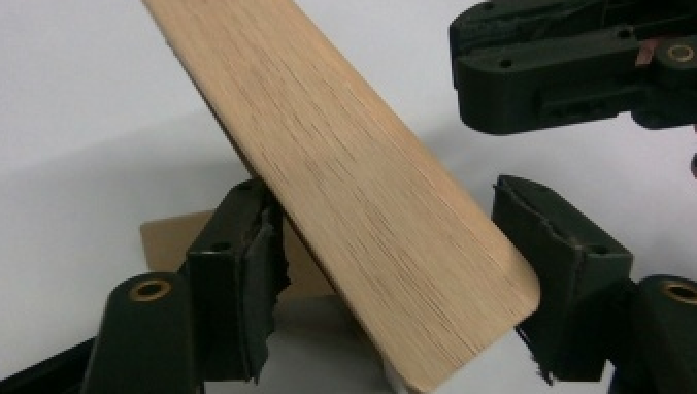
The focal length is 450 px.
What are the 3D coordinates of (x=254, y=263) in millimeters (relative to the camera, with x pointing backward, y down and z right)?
(-76, 11, -16)

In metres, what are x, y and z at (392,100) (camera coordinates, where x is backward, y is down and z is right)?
(-0.278, -0.060, 0.027)

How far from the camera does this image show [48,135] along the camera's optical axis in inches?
8.08

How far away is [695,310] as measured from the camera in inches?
2.49

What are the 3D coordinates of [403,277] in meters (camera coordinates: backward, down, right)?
(-0.075, 0.013, 0.009)

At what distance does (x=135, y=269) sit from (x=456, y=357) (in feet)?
0.486

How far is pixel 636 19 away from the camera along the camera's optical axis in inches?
4.89

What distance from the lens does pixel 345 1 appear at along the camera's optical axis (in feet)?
1.084

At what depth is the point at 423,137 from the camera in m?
0.265

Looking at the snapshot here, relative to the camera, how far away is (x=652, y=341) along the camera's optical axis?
61mm

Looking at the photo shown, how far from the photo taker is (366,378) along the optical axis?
176mm

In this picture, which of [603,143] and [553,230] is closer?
[553,230]

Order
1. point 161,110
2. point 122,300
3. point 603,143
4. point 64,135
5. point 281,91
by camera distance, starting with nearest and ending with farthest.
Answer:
point 122,300 < point 281,91 < point 64,135 < point 161,110 < point 603,143

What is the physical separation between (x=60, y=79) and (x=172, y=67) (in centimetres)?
5.5

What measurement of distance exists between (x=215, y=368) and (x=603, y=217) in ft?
0.835

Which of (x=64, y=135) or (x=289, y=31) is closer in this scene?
(x=289, y=31)

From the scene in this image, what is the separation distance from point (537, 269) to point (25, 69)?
0.255 metres

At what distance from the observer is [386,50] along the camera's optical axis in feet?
1.007

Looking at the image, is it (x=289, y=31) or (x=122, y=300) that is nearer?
(x=122, y=300)

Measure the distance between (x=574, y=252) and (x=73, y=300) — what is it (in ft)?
0.563

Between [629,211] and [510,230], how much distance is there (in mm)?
225

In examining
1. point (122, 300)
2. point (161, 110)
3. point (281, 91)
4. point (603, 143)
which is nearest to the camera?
point (122, 300)

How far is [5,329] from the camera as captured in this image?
15.6 cm
